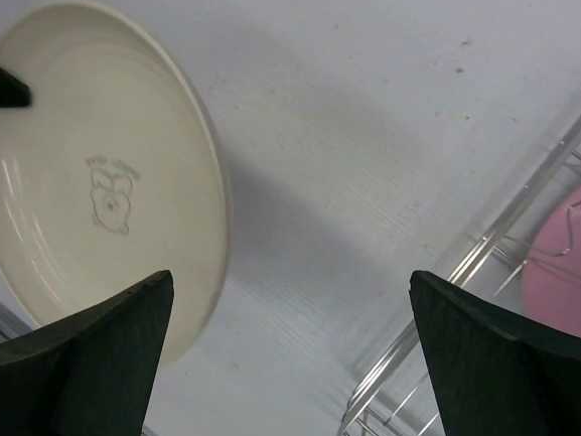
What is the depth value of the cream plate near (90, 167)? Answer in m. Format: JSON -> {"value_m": 0.240}
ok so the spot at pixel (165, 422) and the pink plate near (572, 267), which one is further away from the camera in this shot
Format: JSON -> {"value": "spot at pixel (165, 422)"}
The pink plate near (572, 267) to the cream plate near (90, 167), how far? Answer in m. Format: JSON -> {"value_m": 0.377}
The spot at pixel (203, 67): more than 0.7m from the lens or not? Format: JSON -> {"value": false}
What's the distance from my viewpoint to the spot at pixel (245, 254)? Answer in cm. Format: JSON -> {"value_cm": 40.5}
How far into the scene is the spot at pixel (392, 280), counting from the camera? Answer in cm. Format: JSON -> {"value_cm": 38.6}
